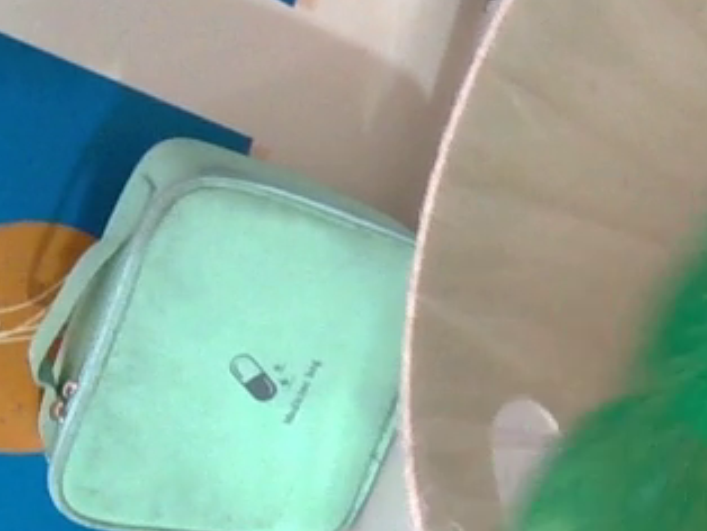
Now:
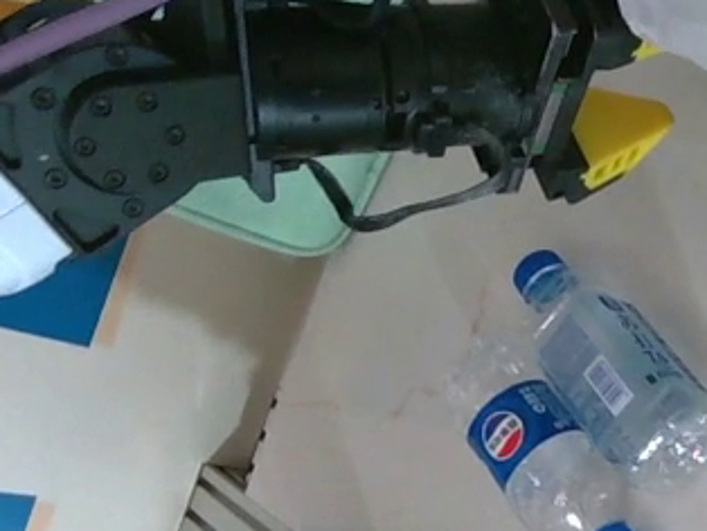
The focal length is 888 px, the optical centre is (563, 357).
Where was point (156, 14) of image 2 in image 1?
moved
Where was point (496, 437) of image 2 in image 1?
out of view
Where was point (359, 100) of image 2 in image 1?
moved
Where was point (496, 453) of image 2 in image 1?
out of view
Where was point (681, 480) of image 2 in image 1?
out of view
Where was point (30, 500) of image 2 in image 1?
out of view
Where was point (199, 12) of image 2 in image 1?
moved
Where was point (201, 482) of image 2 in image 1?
out of view
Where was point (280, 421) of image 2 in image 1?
out of view
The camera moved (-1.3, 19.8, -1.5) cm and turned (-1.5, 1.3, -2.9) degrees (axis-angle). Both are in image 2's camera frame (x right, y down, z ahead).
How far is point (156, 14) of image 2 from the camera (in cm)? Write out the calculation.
Same point in image 1: it moved, so can't triangulate
Depth by eye ~ 29.3 cm
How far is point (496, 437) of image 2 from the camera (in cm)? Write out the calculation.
Same point in image 1: out of view, so can't triangulate
Depth by eye ~ 48.4 cm
